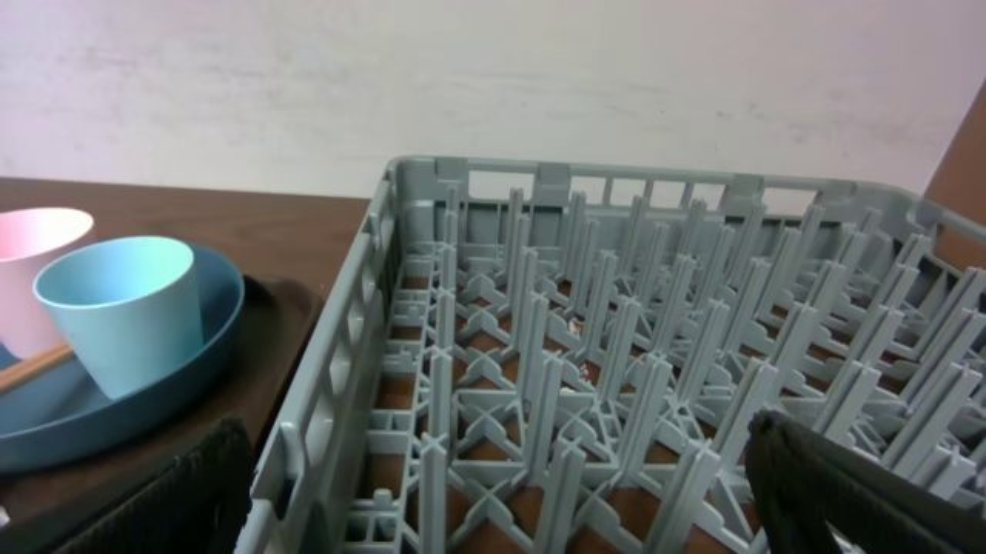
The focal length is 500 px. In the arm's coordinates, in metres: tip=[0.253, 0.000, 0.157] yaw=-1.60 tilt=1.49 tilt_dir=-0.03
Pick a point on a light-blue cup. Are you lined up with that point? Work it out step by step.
Light-blue cup: at (131, 270)
Spot straight below the gripper: below the picture
Error right in the picture: about -0.219 m
Error up in the picture: about 0.202 m
Picture right, in the arm's axes = (cos(yaw), sin(yaw)) = (cos(-1.60), sin(-1.60)) = (-0.029, -1.000)
Picture up, in the arm's axes = (-sin(yaw), cos(yaw)) = (1.000, -0.029)
Move = error right * picture right + error up * picture up = -0.219 * (-0.029, -1.000) + 0.202 * (1.000, -0.029) = (0.208, 0.213) m
Target = tip + move = (0.253, 0.000) + (0.208, 0.213) = (0.461, 0.213) m
Length of the move = sqrt(0.208^2 + 0.213^2) = 0.298 m
Lined up (within 0.02 m)? 0.298 >= 0.02, so no
